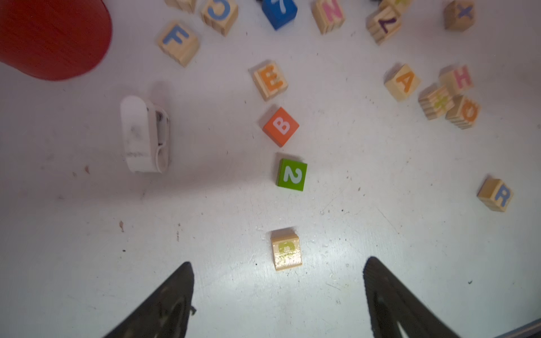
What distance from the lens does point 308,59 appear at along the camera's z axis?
0.760 ft

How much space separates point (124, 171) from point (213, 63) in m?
0.14

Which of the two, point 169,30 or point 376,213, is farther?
point 376,213

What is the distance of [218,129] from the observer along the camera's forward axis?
0.699ft

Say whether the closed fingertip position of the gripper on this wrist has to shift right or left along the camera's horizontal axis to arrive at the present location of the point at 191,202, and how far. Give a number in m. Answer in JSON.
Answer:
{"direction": "left", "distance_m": 0.087}

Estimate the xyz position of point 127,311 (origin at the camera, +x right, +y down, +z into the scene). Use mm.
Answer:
(-147, 140, 193)

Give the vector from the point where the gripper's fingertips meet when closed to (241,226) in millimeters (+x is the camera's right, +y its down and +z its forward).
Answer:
(-34, 13, 117)

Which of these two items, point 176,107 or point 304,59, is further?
point 304,59

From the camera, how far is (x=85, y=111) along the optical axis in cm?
19.4

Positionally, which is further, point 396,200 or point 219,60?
point 396,200

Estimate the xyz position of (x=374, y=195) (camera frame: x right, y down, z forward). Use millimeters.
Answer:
(129, 34, 235)

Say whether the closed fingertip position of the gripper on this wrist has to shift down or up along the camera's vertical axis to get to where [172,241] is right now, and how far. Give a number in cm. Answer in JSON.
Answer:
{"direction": "down", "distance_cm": 2.5}

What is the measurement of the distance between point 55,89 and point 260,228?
0.821 feet

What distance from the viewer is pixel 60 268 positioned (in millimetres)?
187

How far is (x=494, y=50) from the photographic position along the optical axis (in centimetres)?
27.2

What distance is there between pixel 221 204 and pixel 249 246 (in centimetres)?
5.4

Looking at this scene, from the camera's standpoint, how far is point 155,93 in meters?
0.20

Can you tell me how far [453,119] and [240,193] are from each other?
29.1 cm

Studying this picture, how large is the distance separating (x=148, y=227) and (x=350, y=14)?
33.8 centimetres

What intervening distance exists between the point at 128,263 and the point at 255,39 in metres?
0.27

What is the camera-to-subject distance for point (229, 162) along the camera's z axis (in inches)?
8.39

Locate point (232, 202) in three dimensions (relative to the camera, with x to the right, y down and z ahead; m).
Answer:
(-0.044, 0.038, 0.212)

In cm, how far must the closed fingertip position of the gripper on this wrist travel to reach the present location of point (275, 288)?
14.3

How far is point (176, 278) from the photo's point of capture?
0.264ft

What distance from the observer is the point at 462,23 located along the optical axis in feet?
0.83
